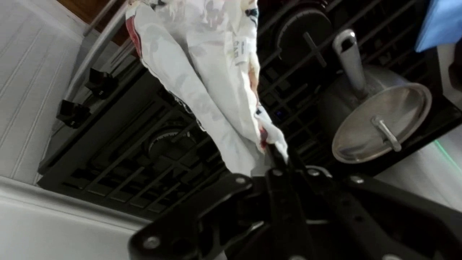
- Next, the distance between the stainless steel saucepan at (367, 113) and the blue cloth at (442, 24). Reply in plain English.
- Around 0.222 m.
